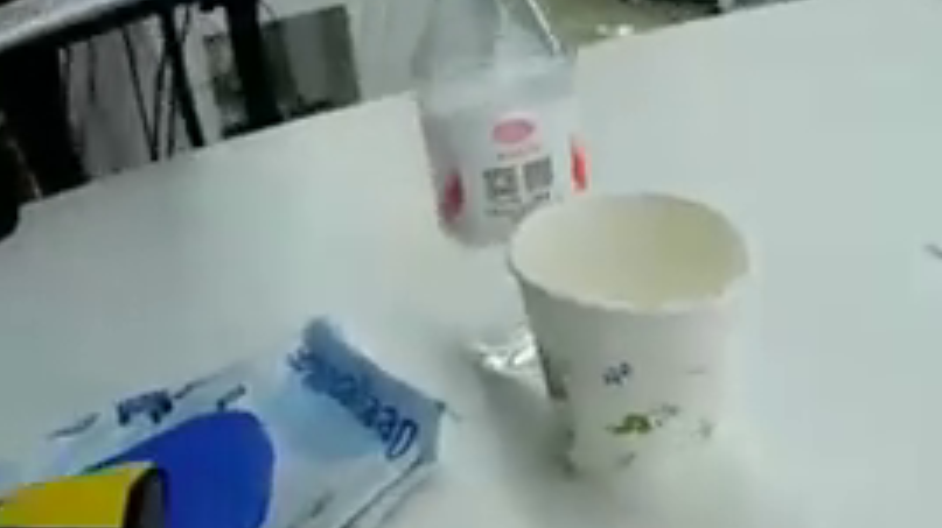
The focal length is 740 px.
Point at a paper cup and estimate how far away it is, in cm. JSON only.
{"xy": [632, 316], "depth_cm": 18.6}
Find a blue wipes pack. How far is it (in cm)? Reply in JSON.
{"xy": [176, 491], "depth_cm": 20.9}
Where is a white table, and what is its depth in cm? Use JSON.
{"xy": [908, 498], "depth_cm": 20.5}
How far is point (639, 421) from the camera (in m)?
0.205
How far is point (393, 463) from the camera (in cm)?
21.9
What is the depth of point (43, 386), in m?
0.275
